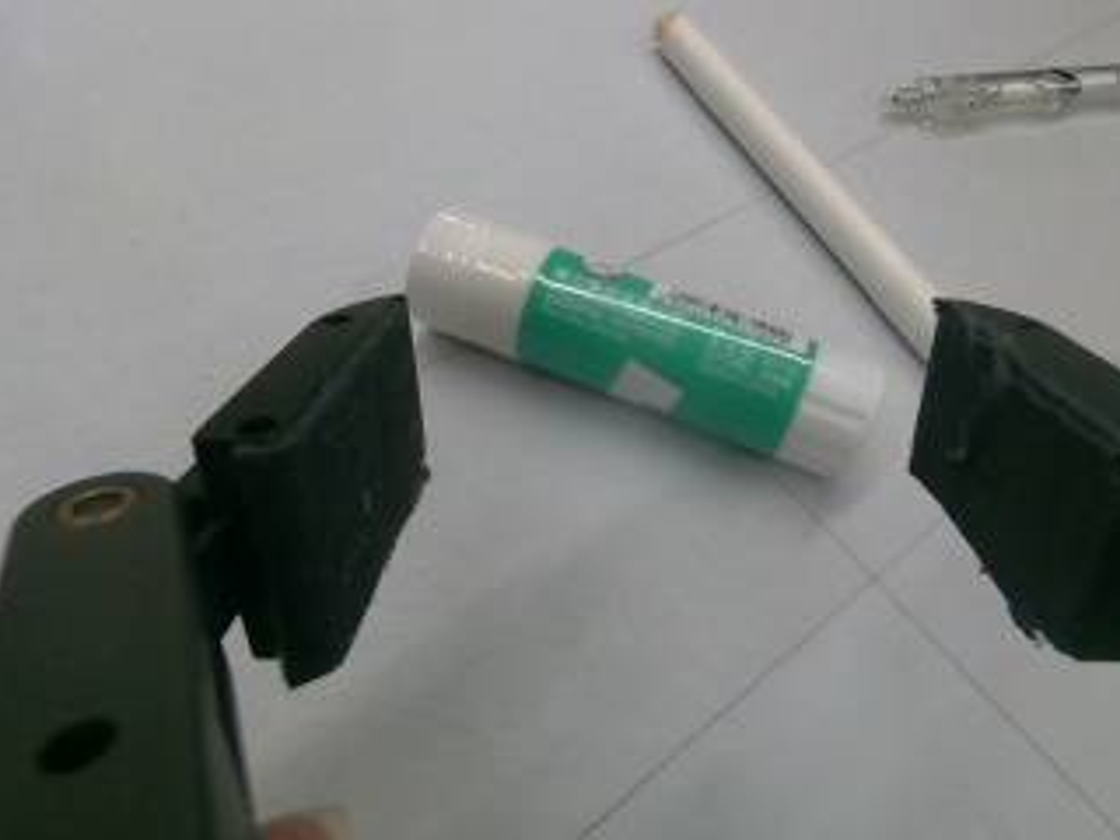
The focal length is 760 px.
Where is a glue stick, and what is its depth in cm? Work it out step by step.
Pixel: (642, 344)
Opposite edges: (415, 258), (864, 425)
Apparent span = sqrt((864 - 415)^2 + (425 - 258)^2) = 479 px
Real span ≈ 9.4 cm
Distance = focal length * real span / apparent span = 760 * 9.4 / 479 = 14.9 cm
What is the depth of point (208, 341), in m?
0.16
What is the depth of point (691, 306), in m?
0.15
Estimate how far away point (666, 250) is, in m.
0.19
